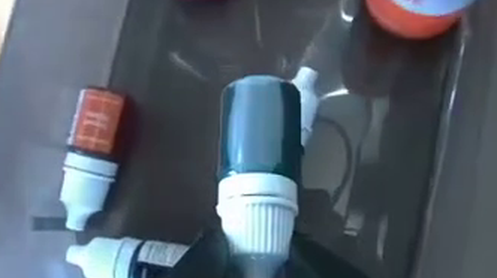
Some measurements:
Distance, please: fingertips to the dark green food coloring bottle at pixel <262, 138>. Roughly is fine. approx. 27 mm
